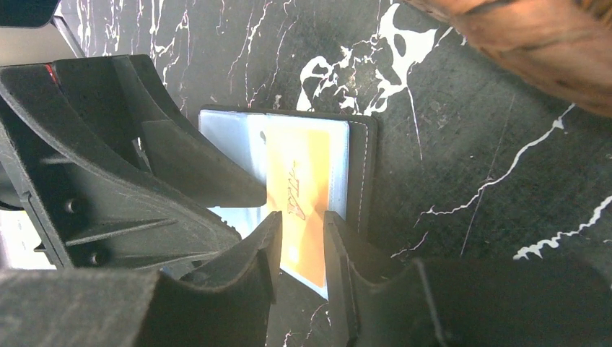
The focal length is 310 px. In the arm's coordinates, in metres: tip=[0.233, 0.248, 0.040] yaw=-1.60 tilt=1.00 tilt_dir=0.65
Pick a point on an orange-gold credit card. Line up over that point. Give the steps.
Orange-gold credit card: pixel (296, 144)
Spot straight below the gripper: (338, 206)
Offset right in the picture ≈ -0.021 m
Offset up in the picture ≈ 0.032 m
Picture right, in the arm's axes = (cos(yaw), sin(yaw)) = (cos(-1.60), sin(-1.60)) = (-0.029, -1.000)
Picture up, in the arm's axes = (-sin(yaw), cos(yaw)) = (1.000, -0.029)
Move = offset right × picture right + offset up × picture up = -0.021 × (-0.029, -1.000) + 0.032 × (1.000, -0.029) = (0.033, 0.020) m
New position = tip + move = (0.233, 0.248) + (0.033, 0.020) = (0.266, 0.268) m
Distance to move = √(0.033² + 0.020²) = 0.039 m
Lined up to begin with (within 0.02 m)? 0.039 ≥ 0.02, so no
